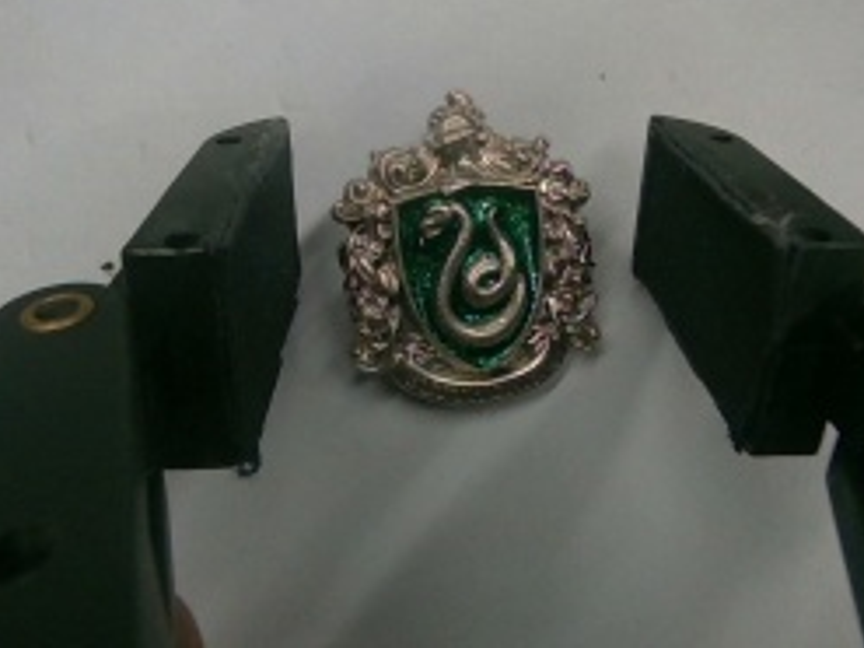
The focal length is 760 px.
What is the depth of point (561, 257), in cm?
10.0
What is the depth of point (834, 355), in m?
0.07
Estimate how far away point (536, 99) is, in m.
0.12
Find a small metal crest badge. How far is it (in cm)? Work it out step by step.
Position in the image: (470, 260)
Endpoints: (447, 104), (490, 398)
Apparent size = √((490 - 447)² + (398 - 104)²) = 297 px
Physical size ≈ 3.8 cm
Depth = focal length · physical size / apparent size = 760 · 3.8 / 297 = 9.7 cm
